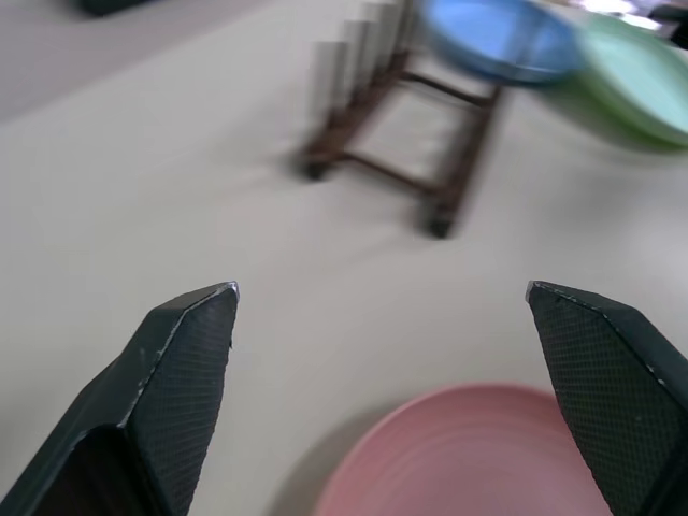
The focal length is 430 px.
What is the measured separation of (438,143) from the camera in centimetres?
33.8

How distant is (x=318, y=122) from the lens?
0.33 m

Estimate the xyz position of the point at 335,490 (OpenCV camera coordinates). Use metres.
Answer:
(-0.004, 0.091, 0.168)

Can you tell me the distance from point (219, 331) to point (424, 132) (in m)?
0.30

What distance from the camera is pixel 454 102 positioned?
0.38 meters

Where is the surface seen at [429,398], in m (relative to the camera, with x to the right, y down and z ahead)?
(0.038, 0.062, 0.195)

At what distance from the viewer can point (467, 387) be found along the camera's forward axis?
0.659 feet

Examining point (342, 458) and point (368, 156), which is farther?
point (368, 156)

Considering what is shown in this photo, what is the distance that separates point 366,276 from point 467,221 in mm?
86

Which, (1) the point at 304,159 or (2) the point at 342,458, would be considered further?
(1) the point at 304,159

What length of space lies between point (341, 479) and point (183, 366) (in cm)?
12.4

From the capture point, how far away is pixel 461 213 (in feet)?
0.95

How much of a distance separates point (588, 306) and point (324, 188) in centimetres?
22.3

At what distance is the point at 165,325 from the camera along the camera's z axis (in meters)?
0.07

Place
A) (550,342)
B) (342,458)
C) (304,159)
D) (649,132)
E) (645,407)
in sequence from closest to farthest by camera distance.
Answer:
(645,407) < (550,342) < (342,458) < (304,159) < (649,132)

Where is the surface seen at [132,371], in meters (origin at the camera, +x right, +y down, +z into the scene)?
(-0.032, 0.016, 0.063)

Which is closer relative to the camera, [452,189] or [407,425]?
[407,425]

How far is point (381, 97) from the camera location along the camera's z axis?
0.36 meters

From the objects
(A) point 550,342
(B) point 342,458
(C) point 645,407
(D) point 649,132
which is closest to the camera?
(C) point 645,407

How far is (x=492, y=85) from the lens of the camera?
0.40 m

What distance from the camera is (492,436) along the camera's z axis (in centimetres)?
19.3

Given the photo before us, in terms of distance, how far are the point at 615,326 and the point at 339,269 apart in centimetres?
18.3
